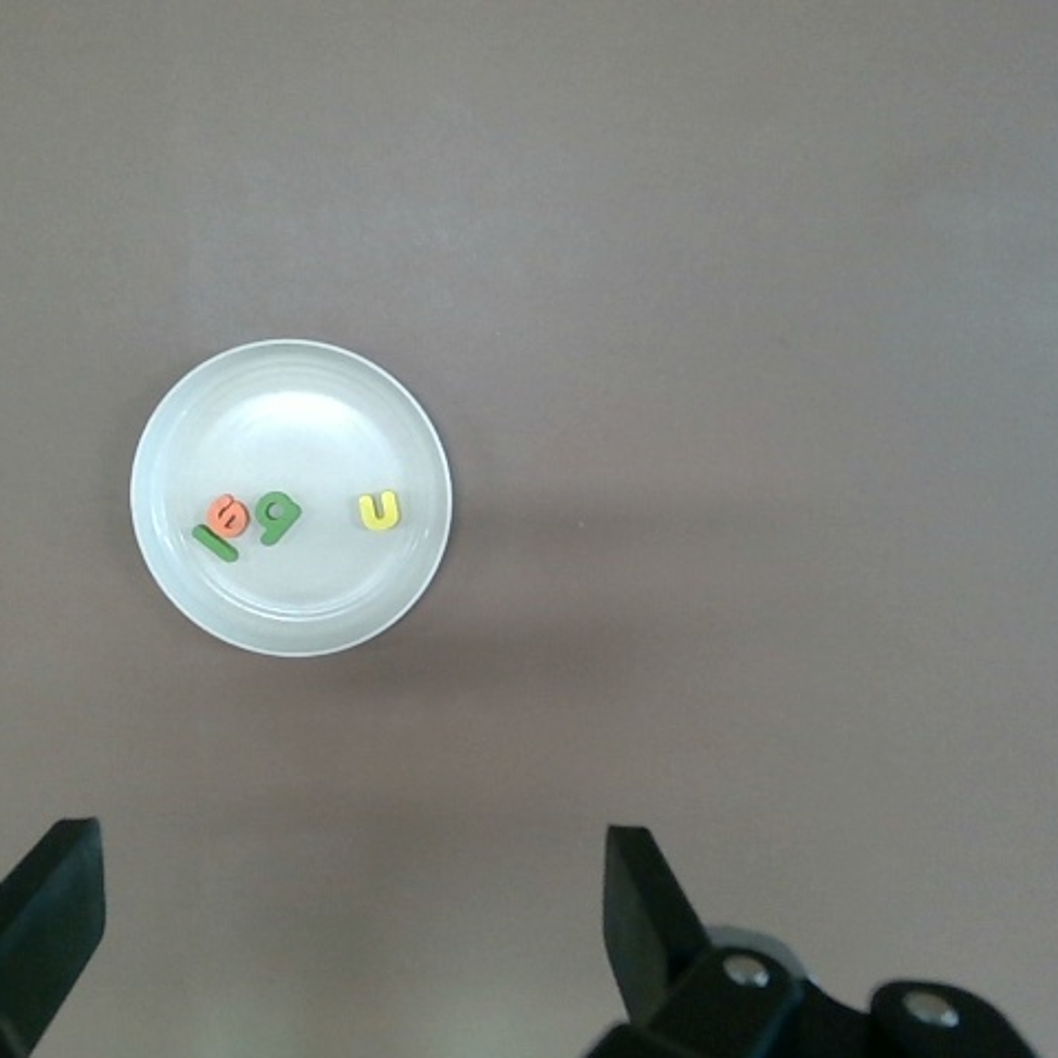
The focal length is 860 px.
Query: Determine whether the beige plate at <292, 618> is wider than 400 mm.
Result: no
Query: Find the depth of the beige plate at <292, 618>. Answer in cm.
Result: 55.2
